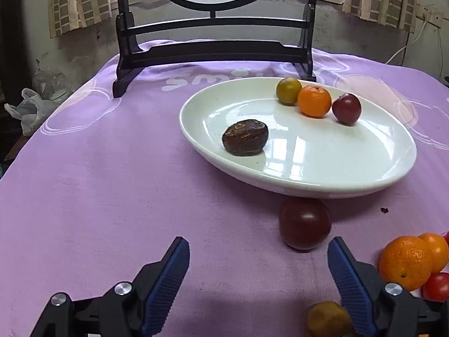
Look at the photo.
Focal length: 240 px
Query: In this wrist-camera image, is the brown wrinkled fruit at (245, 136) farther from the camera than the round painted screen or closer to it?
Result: closer
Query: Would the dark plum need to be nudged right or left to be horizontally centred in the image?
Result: left
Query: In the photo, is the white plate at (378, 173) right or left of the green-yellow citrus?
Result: right
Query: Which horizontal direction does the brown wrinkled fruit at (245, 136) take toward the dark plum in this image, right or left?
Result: right
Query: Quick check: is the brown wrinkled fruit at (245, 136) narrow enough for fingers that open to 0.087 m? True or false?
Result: true
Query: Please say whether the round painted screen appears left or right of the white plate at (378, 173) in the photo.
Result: left
